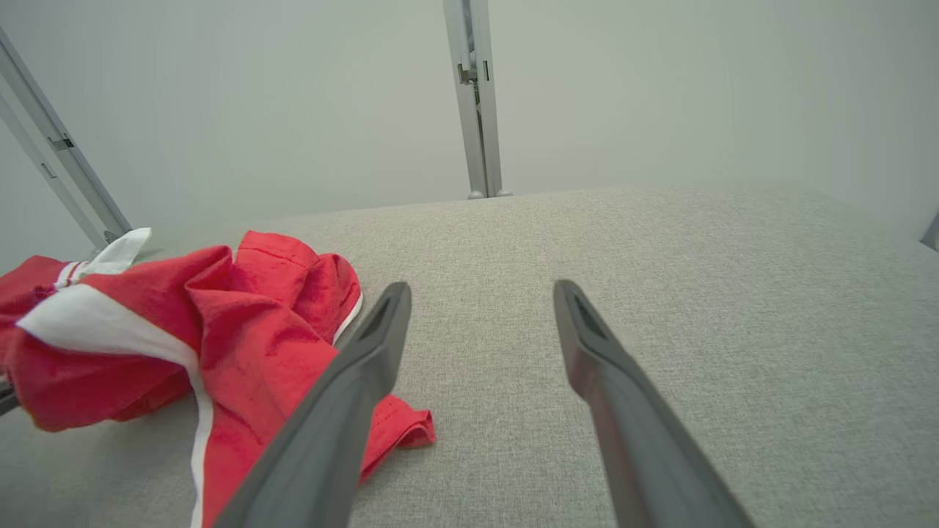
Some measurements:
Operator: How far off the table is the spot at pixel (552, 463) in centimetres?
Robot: Its height is 0.0 cm.
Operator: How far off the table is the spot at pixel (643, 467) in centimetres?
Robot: It's 13.5 cm up.
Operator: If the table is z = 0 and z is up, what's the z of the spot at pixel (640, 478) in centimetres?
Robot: It's 13.4 cm up.
